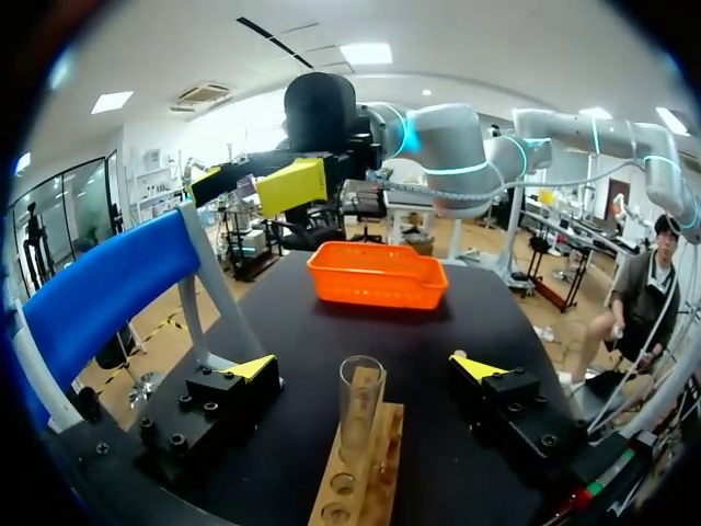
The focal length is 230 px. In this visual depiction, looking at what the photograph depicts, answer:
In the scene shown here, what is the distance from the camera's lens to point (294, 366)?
0.347m

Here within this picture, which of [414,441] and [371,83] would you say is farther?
[371,83]

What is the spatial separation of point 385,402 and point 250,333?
206 mm

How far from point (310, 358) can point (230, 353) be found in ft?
0.499

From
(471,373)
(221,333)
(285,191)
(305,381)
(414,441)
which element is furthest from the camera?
(221,333)

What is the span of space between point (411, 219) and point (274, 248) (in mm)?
2312

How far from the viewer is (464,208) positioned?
12.03 inches

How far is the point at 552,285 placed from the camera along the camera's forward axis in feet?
6.952

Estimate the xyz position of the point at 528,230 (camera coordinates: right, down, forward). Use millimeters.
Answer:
(3717, -971, 4156)

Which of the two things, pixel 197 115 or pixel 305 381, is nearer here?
pixel 305 381

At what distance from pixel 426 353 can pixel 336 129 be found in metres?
0.360

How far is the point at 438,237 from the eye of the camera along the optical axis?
3.351 metres

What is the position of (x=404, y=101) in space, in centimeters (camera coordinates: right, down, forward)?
(91.1, -365.8, 386.9)

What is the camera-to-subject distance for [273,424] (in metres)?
0.248

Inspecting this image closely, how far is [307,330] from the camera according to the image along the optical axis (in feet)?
1.403

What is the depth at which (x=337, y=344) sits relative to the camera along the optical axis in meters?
0.398

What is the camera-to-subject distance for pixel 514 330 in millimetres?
418
